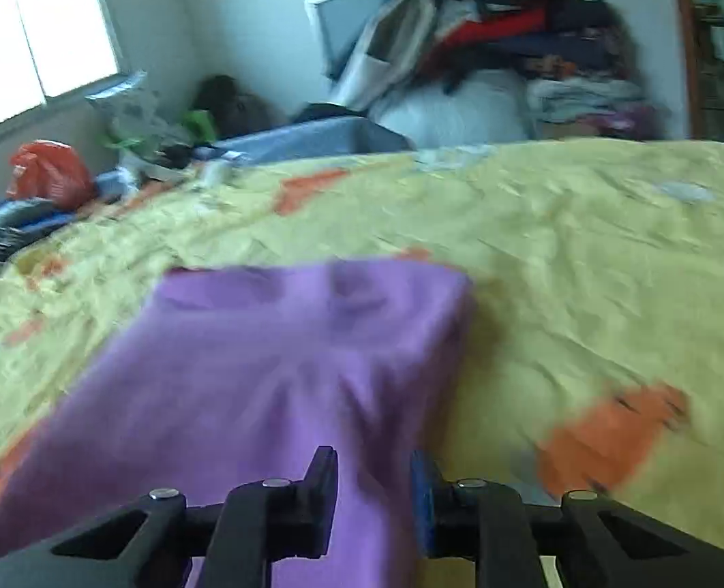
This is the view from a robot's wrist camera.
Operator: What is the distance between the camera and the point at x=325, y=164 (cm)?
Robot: about 74.5 cm
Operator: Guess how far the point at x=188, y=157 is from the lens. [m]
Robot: about 1.207 m
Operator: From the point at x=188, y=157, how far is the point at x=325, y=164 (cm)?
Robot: about 61.9 cm
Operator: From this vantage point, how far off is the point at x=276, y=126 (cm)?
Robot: about 288.2 cm
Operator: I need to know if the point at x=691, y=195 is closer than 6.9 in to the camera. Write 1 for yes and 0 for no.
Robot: 0
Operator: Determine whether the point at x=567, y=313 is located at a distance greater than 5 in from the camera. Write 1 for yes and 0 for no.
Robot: 1
